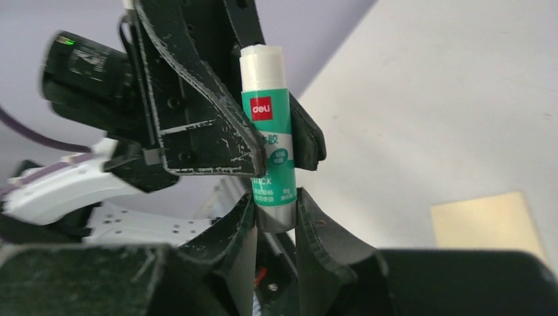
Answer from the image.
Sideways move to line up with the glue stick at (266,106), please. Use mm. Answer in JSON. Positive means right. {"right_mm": -4}
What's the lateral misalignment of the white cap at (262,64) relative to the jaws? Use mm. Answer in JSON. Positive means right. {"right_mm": -5}
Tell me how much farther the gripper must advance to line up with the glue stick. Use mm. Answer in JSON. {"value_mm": 6}
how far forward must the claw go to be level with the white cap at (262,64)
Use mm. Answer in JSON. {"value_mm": 16}
